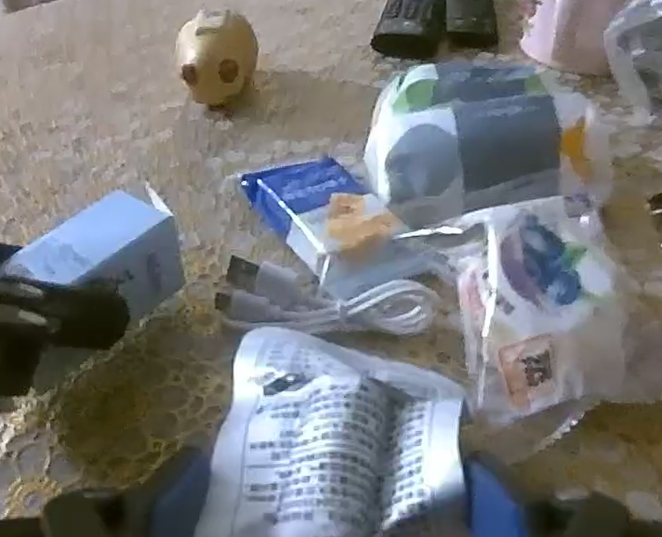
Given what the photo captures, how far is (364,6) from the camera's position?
53.7 cm

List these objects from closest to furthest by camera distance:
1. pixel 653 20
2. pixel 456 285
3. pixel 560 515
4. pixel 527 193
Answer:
pixel 560 515
pixel 456 285
pixel 527 193
pixel 653 20

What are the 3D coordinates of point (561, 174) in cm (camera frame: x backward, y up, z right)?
(-28.4, 4.1, 9.8)

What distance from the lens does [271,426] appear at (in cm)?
15.3

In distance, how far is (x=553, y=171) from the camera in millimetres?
283

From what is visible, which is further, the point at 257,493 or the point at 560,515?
the point at 257,493

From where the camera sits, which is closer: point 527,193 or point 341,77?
point 527,193

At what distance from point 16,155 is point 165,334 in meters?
0.179

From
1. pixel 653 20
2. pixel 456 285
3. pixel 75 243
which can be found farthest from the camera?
pixel 653 20

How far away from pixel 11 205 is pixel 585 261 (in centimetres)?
26.0

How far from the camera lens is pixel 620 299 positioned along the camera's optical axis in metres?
0.202

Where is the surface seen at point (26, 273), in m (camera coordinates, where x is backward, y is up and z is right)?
(-0.203, -0.001, -0.095)

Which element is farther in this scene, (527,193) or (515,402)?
(527,193)

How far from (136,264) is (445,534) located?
13.8 cm

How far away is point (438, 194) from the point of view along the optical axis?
0.283 m

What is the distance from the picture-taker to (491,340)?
0.666ft

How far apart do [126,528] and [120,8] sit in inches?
21.63

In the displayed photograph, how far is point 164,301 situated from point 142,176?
11.6 centimetres

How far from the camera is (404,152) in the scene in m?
0.286

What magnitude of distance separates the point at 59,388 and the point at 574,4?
0.369 metres

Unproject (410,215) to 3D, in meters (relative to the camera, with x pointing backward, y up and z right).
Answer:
(-0.285, 0.022, 0.033)

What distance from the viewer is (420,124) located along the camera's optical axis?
29.2 cm

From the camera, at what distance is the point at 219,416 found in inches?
8.55
